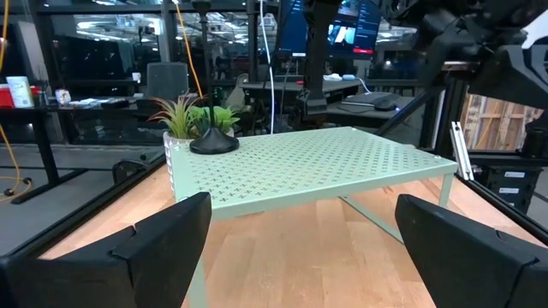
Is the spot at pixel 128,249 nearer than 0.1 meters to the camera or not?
Yep.
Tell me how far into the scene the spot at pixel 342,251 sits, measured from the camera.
The camera depth at the spot at pixel 342,251 is 0.39 meters.
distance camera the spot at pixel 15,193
Seen from the camera, the spot at pixel 15,193 lies at a depth of 2.36 meters.
